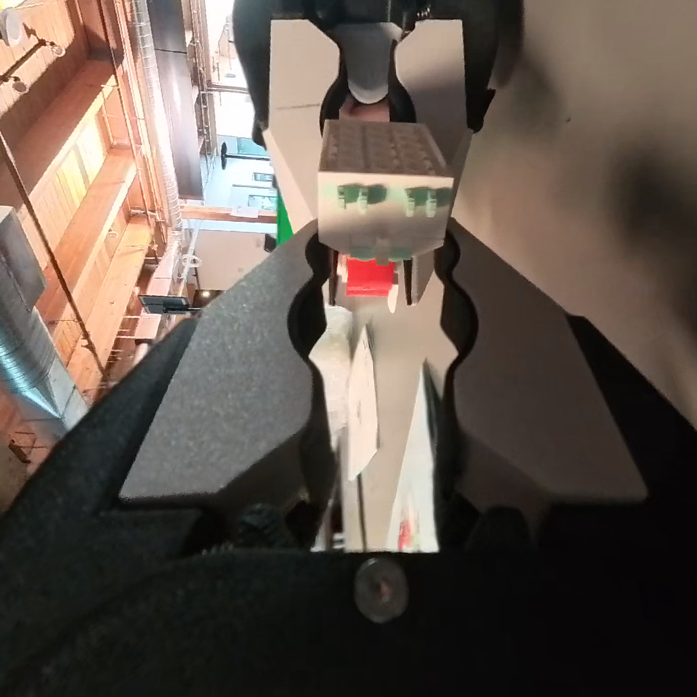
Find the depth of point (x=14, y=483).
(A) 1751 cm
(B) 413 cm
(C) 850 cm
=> B
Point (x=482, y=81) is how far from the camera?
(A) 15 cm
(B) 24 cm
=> A
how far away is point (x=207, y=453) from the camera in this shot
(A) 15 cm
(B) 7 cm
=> B
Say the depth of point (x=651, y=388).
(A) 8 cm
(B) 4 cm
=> A
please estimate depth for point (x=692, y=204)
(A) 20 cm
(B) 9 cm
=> B
